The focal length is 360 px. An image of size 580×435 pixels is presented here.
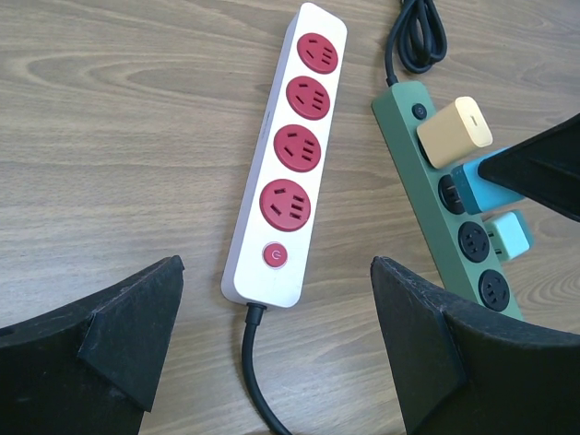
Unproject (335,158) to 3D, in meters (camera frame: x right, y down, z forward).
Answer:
(0.038, -0.049, 0.306)

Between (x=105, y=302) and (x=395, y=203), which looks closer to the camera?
(x=105, y=302)

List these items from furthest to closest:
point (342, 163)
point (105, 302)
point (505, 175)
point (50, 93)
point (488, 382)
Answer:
point (342, 163), point (505, 175), point (50, 93), point (105, 302), point (488, 382)

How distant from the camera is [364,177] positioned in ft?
1.034

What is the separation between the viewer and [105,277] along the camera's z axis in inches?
8.34

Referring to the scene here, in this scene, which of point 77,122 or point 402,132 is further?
point 402,132

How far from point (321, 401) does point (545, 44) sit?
0.587 metres

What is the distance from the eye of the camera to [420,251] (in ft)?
1.052

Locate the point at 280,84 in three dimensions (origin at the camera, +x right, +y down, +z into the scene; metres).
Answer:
(-0.007, -0.099, 0.269)

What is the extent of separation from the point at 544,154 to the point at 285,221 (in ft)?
0.567

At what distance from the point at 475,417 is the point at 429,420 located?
0.081 feet

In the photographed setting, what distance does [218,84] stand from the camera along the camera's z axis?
27.8 cm

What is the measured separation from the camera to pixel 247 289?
216mm

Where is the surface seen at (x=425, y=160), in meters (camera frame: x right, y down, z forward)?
(0.118, -0.049, 0.312)

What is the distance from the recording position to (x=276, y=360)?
0.241 meters

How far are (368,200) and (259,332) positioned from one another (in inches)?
5.68

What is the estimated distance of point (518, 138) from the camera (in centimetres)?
43.1

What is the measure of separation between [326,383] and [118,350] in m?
0.191

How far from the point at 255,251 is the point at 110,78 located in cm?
15.3

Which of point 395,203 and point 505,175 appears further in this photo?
point 395,203

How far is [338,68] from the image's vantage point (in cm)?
29.6

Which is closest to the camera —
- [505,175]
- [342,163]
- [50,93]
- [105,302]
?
[105,302]

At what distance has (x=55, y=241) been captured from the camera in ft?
0.676
